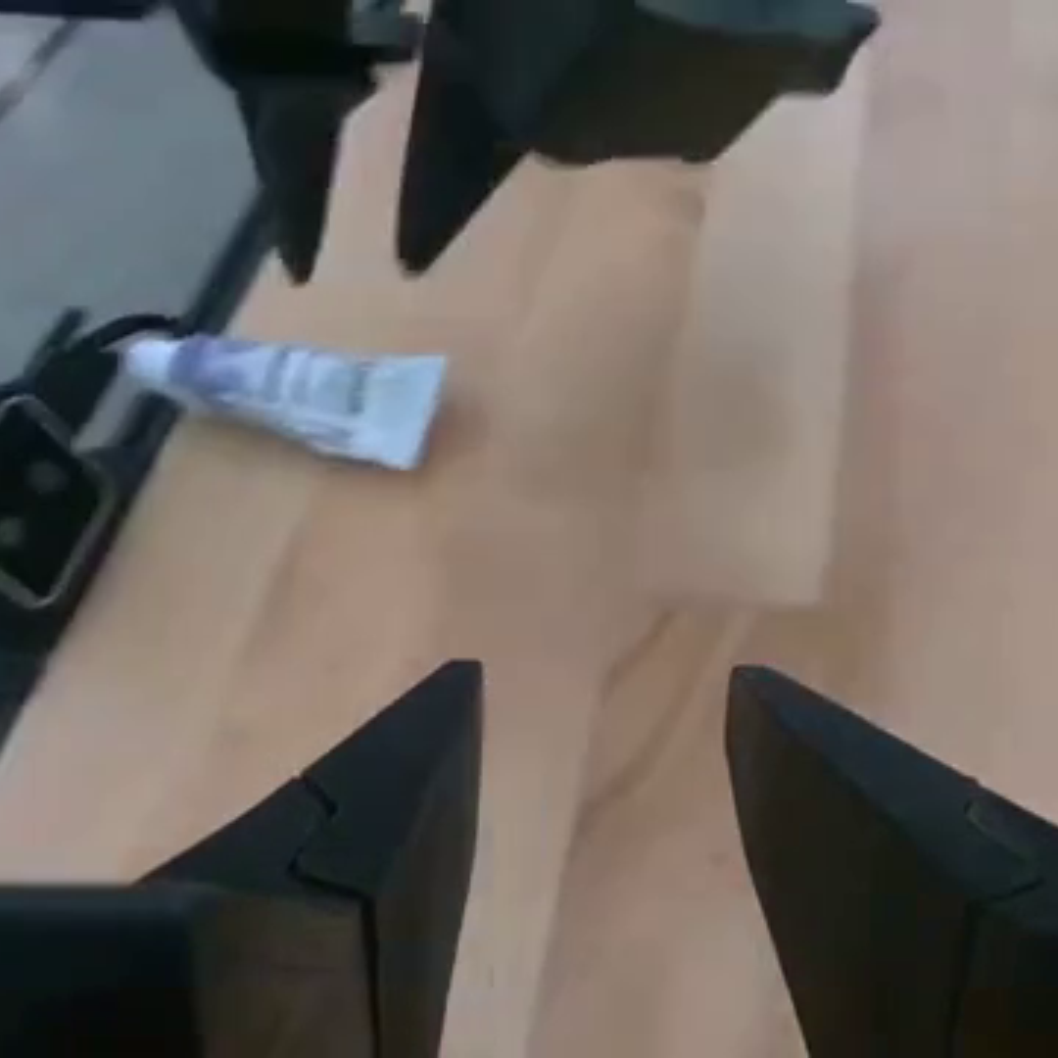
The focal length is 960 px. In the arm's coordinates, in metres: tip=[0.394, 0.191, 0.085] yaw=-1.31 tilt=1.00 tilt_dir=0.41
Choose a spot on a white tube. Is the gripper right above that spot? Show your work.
White tube: at (342, 401)
Going straight down, the gripper lands at: (697, 916)
Offset right in the image ≈ -0.083 m
Offset up in the image ≈ 0.133 m
Image right, in the arm's axes = (cos(yaw), sin(yaw)) = (cos(-1.31), sin(-1.31)) = (0.258, -0.966)
Image up, in the arm's axes = (-sin(yaw), cos(yaw)) = (0.966, 0.258)
Move = offset right × image right + offset up × image up = -0.083 × (0.258, -0.966) + 0.133 × (0.966, 0.258) = (0.107, 0.114) m
New position = tip + move = (0.394, 0.191) + (0.107, 0.114) = (0.501, 0.305) m
Distance to move = √(0.107² + 0.114²) = 0.156 m
Lined up (within 0.02 m)? 0.156 ≥ 0.02, so no
